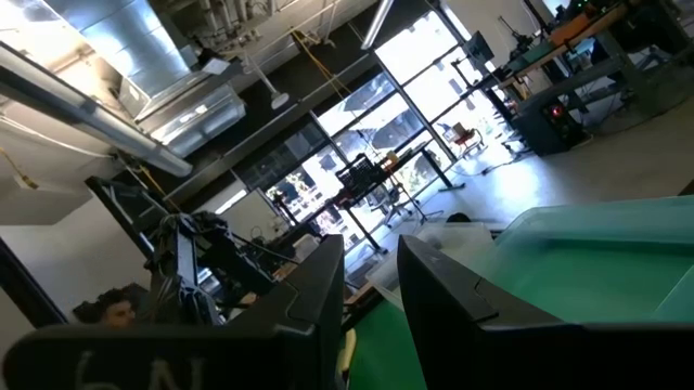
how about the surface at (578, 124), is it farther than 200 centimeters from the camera Yep.
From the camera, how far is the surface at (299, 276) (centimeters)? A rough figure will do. 7 centimeters.
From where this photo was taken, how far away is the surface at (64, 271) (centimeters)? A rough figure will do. 361 centimeters.
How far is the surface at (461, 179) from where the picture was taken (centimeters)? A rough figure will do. 474 centimeters.
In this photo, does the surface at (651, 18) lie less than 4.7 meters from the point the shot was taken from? Yep.
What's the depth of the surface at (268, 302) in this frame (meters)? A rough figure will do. 0.07 meters.
